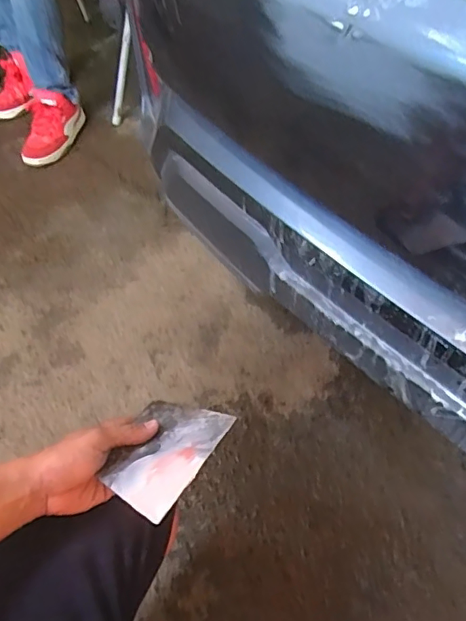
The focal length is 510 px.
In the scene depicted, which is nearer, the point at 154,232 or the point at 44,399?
the point at 44,399

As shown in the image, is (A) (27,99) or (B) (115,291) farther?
(A) (27,99)

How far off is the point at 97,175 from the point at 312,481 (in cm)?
107.3

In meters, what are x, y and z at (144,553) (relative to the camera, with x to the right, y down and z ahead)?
(-0.094, 0.258, 0.523)

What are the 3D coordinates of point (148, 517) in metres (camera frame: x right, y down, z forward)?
(-0.078, 0.191, 0.454)

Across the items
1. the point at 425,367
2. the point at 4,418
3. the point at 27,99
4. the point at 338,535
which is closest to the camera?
the point at 425,367

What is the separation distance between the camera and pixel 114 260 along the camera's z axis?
49.19 inches

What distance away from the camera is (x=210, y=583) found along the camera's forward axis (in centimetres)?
81.0

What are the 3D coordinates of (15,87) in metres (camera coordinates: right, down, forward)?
(-0.662, -0.674, 1.600)

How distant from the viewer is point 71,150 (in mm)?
1567

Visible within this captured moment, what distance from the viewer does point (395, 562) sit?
2.685ft

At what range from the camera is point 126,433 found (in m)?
0.51

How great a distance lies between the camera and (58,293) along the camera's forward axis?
1.19 m

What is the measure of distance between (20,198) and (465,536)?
4.418 feet

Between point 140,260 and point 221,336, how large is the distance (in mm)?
311

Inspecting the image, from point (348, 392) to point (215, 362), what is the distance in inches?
11.07

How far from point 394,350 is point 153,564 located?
0.35 m

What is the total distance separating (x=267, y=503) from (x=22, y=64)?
1.46m

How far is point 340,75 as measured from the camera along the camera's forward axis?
1.157ft

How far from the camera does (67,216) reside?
1.38 metres

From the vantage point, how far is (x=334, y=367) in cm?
107.6

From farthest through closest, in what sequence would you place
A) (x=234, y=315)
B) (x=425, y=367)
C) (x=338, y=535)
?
(x=234, y=315), (x=338, y=535), (x=425, y=367)

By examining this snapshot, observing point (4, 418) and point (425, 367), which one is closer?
point (425, 367)
